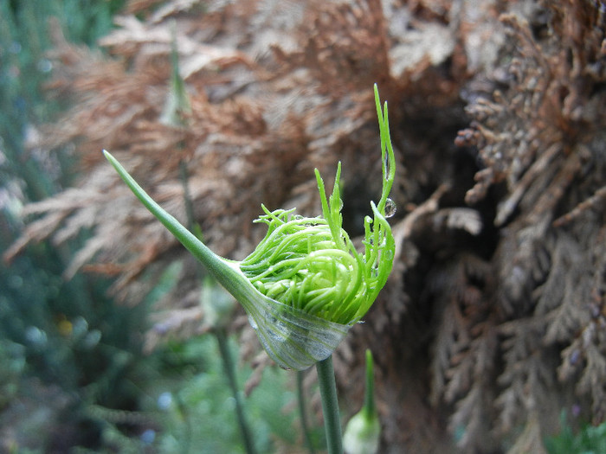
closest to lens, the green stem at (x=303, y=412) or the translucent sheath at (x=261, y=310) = translucent sheath
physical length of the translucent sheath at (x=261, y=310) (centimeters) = 4
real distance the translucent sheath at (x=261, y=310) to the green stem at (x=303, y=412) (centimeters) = 9
